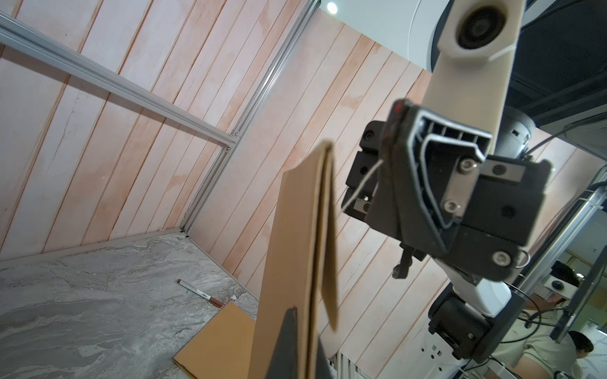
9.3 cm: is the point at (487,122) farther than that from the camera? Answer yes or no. Yes.
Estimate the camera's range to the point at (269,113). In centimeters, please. Approximately 83 cm.
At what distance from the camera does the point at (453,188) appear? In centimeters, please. Approximately 11 cm.
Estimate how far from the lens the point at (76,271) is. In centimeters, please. Approximately 44 cm.
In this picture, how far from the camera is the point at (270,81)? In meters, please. Approximately 0.81 m.
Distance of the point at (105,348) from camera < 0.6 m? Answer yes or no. Yes.
